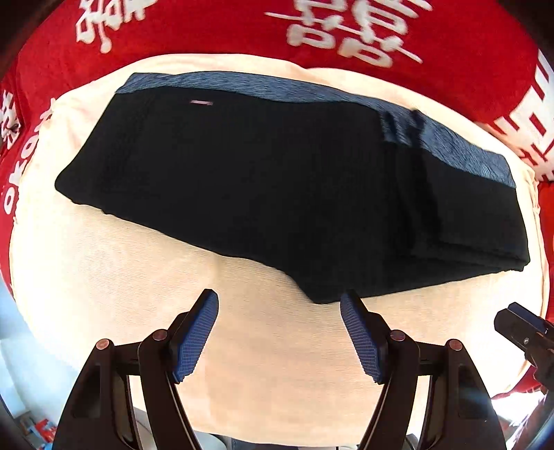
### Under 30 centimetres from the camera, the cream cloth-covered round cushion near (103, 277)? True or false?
True.

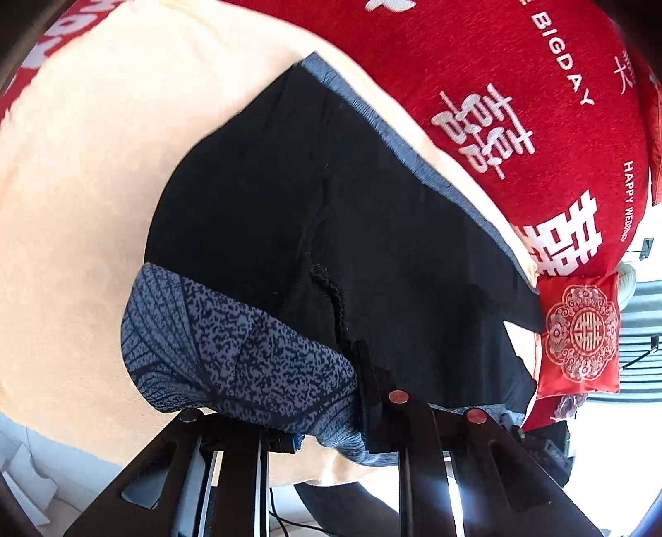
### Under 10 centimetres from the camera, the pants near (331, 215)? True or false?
False.

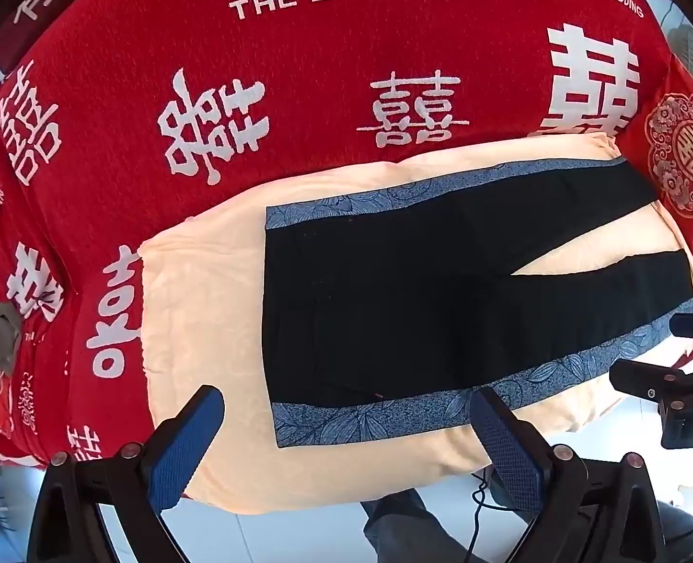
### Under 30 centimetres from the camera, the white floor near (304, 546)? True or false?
False.

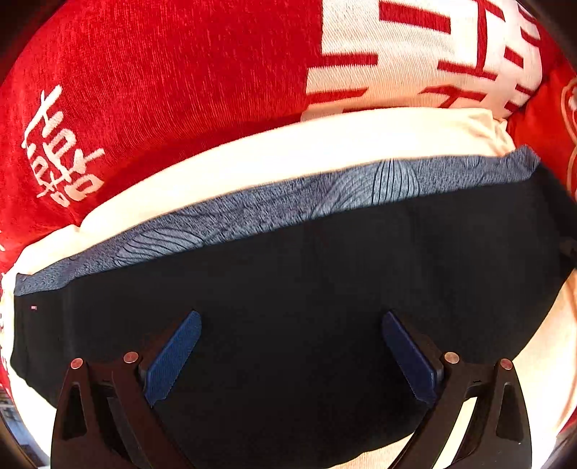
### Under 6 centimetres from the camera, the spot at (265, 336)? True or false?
False.

